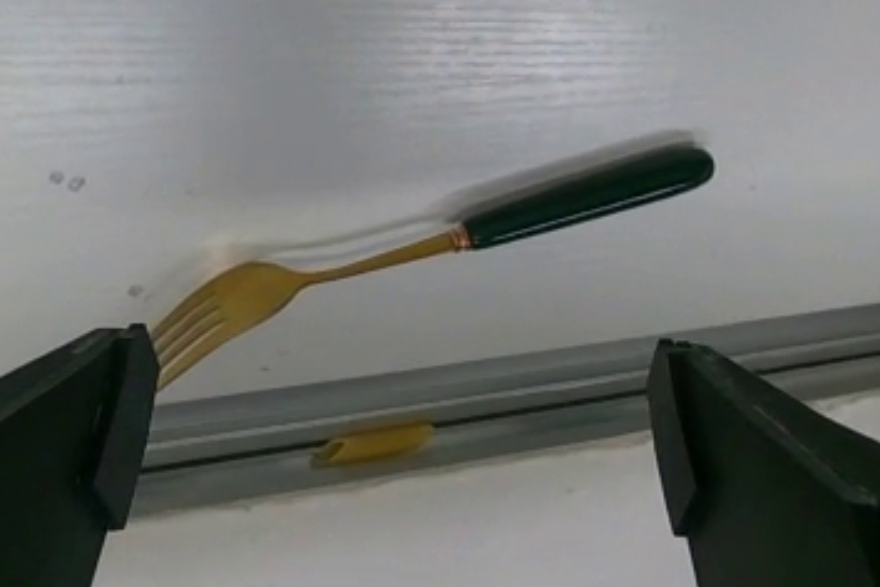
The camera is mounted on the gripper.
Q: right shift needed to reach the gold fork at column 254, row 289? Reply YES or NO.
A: NO
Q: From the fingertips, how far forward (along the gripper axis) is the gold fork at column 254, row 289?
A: About 88 mm along the axis.
